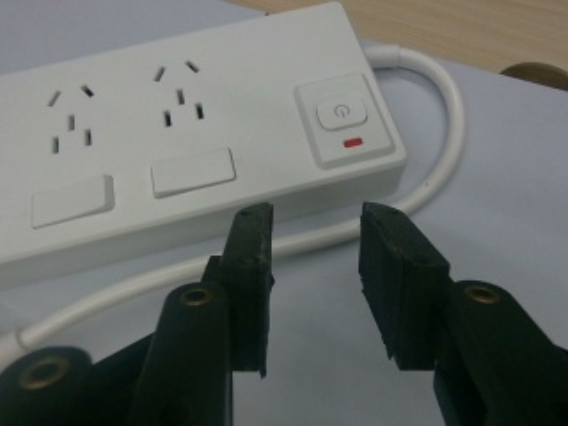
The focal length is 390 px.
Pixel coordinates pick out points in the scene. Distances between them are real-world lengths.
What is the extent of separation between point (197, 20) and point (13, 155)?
11.5 cm

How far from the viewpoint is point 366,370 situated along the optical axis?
13.1cm

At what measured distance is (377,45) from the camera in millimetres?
189

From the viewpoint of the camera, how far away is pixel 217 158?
140mm

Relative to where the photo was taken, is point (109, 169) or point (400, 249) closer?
point (400, 249)

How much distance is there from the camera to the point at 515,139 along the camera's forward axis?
16.3 cm

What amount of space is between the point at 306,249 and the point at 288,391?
1.92 inches

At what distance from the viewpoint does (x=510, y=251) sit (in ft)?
0.474

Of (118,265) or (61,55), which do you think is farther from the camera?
(61,55)

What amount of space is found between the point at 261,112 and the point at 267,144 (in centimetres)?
1.5

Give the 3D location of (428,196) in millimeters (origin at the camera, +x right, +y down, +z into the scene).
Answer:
(57, -7, 151)

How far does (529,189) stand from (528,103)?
0.043m

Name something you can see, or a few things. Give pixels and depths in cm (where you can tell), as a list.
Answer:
- white plastic power strip (128, 151): 14.4 cm
- thin white cord (174, 276)

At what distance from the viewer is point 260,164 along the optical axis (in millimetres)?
139

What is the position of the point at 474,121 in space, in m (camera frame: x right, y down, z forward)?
(0.083, -0.040, 0.168)

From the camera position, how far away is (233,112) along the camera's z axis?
148 mm

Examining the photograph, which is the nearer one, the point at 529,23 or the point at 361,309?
the point at 361,309

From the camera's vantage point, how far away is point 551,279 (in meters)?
0.139
